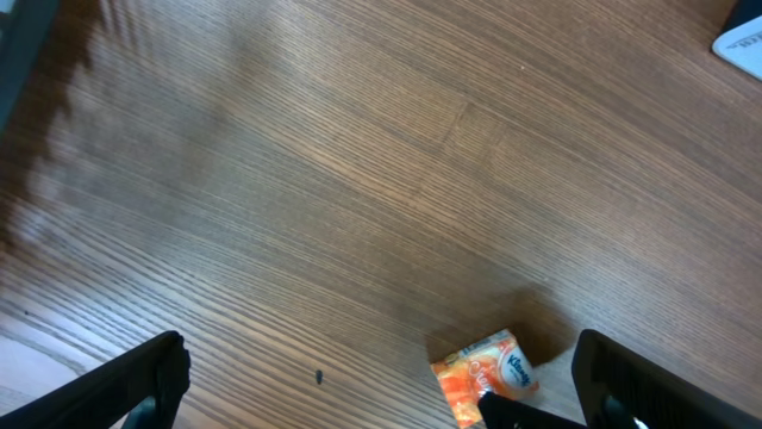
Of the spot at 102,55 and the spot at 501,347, the spot at 501,347 is higher.
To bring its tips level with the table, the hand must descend 21.5 cm.
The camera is 30.5 cm above the table.
